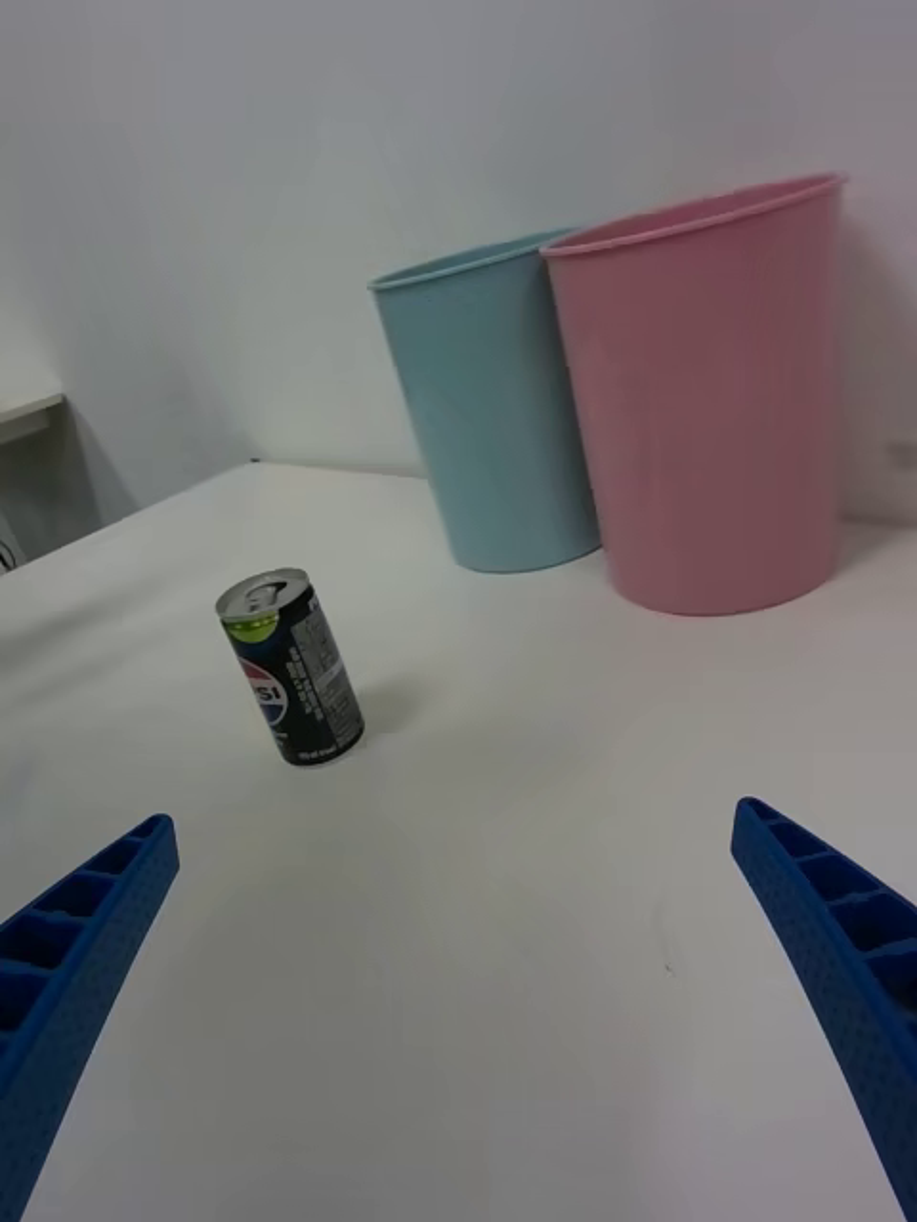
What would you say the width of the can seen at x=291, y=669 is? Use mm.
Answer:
51mm
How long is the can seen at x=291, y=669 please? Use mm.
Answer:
113mm
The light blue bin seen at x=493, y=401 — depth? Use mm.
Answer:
512mm
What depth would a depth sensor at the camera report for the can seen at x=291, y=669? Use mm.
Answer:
396mm
